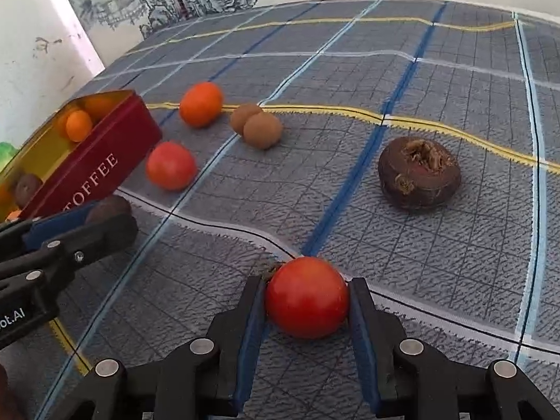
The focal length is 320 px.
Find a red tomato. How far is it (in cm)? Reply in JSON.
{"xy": [306, 304], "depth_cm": 10.4}
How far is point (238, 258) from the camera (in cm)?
15.5
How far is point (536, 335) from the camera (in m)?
0.094
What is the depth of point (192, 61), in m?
0.391
